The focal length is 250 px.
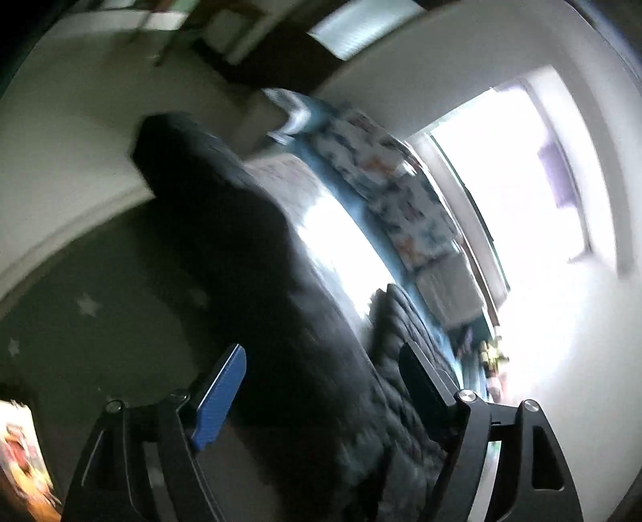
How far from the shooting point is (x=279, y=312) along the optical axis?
19.1 cm

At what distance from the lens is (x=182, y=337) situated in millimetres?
182

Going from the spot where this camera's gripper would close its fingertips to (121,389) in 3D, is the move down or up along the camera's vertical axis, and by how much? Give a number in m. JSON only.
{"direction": "down", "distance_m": 0.048}

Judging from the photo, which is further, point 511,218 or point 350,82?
point 511,218

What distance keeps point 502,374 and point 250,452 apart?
276.8 centimetres

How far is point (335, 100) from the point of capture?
1.673 m

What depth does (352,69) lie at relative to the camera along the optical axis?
4.801 feet

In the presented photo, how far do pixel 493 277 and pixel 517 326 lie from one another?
75.7cm

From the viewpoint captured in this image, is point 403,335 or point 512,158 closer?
point 403,335

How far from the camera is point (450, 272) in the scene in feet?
6.686

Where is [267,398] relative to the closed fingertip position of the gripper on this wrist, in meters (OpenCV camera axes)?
(-0.042, 0.064, 0.052)

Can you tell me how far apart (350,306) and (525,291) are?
3.555m

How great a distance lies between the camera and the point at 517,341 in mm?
2075

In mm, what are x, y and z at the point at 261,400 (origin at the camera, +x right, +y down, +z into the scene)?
(-47, 102, 183)

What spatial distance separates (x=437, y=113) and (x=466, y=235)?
5.349ft

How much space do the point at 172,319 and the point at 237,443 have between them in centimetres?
11.9

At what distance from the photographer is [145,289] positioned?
0.563ft

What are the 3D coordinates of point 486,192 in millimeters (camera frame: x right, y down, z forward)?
(2049, -1031, 2376)

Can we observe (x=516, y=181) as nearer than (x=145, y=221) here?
No

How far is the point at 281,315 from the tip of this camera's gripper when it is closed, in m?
0.067

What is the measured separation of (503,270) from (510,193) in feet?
3.648

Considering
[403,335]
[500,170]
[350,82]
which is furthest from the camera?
[500,170]

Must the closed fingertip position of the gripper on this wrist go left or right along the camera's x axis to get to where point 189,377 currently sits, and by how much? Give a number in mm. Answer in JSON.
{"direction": "left", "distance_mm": 105}

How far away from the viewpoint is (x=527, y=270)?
8.420 feet

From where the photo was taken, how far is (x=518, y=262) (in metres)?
2.591

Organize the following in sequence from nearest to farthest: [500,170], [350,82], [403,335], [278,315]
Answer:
[278,315]
[403,335]
[350,82]
[500,170]

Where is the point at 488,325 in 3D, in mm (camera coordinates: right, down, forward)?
(1896, 529, 2231)
